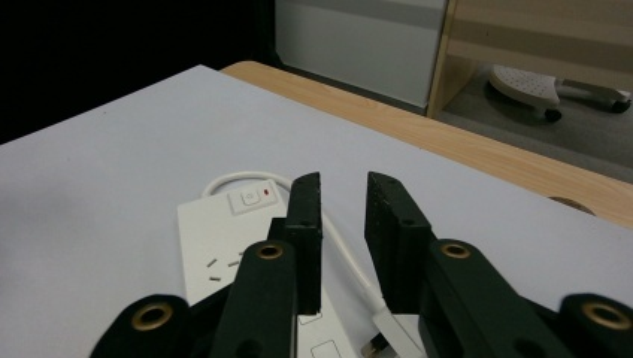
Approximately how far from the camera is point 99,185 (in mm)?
331

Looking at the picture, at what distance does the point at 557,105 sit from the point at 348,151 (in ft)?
4.992

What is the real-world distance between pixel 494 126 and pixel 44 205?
156.1cm

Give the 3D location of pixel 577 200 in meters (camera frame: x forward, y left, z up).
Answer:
(0.315, -0.255, -0.022)

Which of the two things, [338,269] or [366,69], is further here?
[366,69]

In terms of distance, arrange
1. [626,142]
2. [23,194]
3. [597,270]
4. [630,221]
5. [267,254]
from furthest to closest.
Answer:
[626,142], [23,194], [630,221], [597,270], [267,254]

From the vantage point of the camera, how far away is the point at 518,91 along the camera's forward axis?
1487 mm

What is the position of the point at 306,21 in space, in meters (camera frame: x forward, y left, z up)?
(1.491, 0.042, 0.724)

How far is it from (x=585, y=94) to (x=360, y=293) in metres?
1.974

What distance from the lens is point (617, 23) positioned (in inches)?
38.66

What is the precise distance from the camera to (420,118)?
17.32 inches

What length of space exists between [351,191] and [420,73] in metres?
1.222

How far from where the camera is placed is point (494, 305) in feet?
0.177

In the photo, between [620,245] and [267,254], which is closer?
[267,254]

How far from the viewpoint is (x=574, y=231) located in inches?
10.40

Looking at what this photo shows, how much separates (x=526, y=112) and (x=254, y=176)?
1608mm

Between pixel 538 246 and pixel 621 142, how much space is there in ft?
4.991

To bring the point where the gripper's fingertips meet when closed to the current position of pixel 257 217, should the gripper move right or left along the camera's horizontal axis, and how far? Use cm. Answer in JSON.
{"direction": "left", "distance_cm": 5.5}

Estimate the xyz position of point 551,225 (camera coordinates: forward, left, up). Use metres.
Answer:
(0.269, -0.197, -0.040)

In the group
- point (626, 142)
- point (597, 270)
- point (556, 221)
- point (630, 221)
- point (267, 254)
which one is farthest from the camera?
point (626, 142)

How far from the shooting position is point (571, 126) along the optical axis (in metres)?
1.414

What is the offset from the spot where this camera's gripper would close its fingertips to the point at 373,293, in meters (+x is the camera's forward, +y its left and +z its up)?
(0.091, -0.028, -0.065)

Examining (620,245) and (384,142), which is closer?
(620,245)

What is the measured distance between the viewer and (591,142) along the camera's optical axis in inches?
52.08

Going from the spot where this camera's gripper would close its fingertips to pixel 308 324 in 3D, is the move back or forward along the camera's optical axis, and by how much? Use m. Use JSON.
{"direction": "forward", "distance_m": 0.079}

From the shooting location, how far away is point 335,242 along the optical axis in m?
0.241

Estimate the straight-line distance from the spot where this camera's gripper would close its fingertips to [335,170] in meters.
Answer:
0.222
